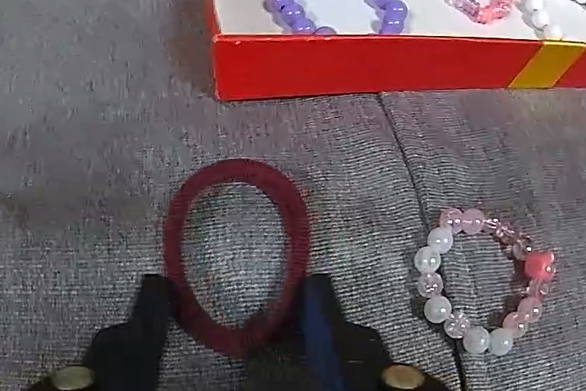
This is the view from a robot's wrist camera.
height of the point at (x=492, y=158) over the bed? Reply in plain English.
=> It's 0.000 m up.
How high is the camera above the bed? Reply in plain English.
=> It's 0.126 m up.
